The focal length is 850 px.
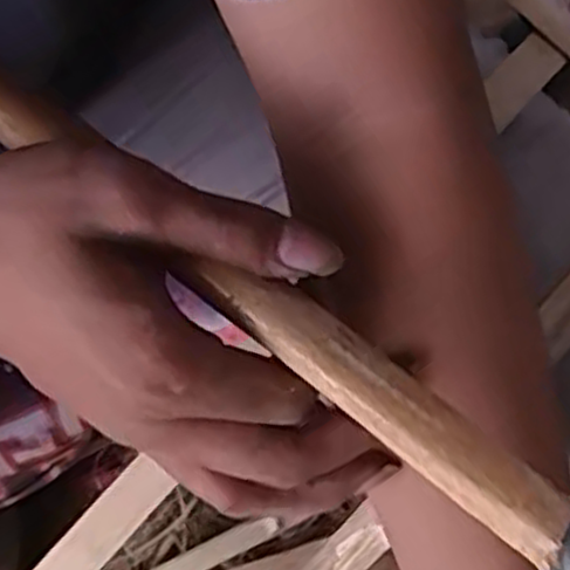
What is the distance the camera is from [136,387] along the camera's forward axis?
0.235m

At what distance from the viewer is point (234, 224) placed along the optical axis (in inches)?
9.63

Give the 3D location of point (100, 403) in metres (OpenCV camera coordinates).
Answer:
(-0.051, 0.033, 0.251)

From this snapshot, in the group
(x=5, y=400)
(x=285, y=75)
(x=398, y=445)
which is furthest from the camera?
(x=5, y=400)

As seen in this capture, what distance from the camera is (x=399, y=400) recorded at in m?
0.236

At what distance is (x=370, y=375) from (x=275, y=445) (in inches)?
1.53

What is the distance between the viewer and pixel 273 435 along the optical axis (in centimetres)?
25.8

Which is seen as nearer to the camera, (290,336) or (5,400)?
(290,336)

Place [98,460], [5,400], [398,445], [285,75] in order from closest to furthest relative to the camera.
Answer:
[398,445] → [285,75] → [5,400] → [98,460]

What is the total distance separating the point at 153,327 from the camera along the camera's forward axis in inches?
9.28

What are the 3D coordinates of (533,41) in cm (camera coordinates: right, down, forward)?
(10.5, -10.4, 34.6)

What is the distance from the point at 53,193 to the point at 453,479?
132 millimetres

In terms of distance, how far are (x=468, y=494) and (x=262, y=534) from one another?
1.774ft

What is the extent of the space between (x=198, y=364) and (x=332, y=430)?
0.052m

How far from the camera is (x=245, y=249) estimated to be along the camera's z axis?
0.813ft

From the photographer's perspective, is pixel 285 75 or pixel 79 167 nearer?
pixel 79 167

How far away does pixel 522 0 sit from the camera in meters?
0.341

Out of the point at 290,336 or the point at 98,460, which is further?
the point at 98,460

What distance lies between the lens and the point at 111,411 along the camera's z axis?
25.0 cm

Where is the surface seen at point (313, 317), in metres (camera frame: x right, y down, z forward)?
(0.009, 0.009, 0.250)

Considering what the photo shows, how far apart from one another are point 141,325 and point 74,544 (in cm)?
17.2

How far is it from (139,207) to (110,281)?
0.069 feet

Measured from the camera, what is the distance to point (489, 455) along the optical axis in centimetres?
22.6
